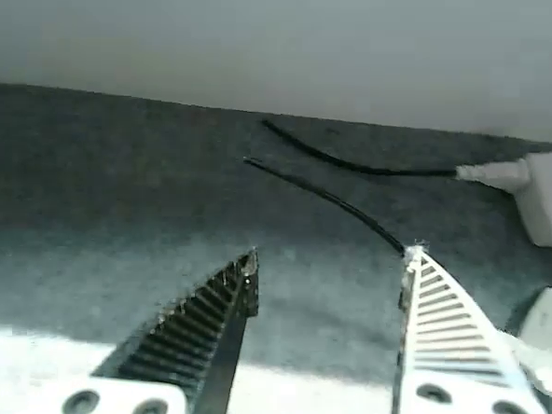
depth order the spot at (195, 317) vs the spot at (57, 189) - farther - The spot at (57, 189).
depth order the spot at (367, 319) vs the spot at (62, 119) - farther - The spot at (62, 119).
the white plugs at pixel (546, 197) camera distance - 0.230 m.
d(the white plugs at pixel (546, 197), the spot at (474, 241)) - 0.044 m.
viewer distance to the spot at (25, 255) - 0.242 m.
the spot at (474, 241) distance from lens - 0.248 m.
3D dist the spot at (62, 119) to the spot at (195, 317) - 0.238 m.
